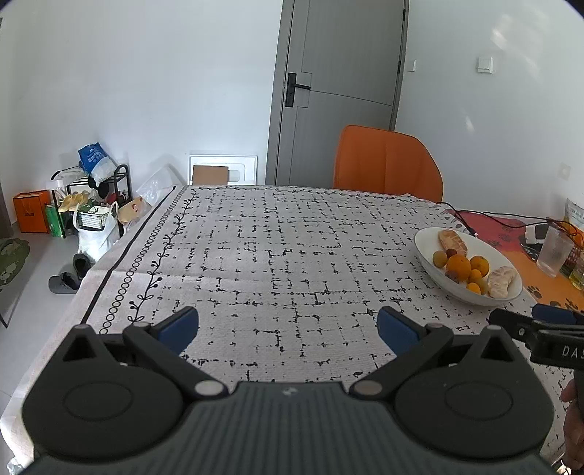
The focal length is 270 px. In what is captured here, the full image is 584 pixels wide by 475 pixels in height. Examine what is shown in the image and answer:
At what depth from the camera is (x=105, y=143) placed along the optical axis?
5.038ft

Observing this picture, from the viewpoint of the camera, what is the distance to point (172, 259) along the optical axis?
1.132ft

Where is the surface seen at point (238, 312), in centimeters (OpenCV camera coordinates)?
(-5.5, 7.4, 28.3)

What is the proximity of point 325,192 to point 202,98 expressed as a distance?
1.369 meters

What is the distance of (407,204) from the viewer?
0.640 metres

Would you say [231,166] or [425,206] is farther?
[231,166]

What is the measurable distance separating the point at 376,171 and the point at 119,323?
2.980 feet

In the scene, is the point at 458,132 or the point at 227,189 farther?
the point at 458,132

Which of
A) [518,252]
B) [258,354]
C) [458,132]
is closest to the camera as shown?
[258,354]

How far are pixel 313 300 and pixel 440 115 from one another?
1.454m

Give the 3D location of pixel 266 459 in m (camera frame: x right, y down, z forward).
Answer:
(-0.004, 0.039, 0.038)

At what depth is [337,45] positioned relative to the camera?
1.420 metres

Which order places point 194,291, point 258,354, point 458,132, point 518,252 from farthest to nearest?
point 458,132 > point 518,252 > point 194,291 > point 258,354

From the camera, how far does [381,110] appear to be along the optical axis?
5.525ft

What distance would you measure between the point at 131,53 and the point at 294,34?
1.092 meters

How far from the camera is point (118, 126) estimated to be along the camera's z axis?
1499 mm

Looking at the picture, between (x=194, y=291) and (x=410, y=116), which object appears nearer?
(x=194, y=291)

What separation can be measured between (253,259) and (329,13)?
5.975ft

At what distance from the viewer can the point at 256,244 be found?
396 mm

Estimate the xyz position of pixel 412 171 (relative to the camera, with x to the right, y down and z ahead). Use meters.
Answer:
(0.469, -0.274, 0.939)

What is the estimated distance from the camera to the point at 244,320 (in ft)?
0.900

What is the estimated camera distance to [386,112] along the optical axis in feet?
5.550

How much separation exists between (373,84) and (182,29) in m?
1.347
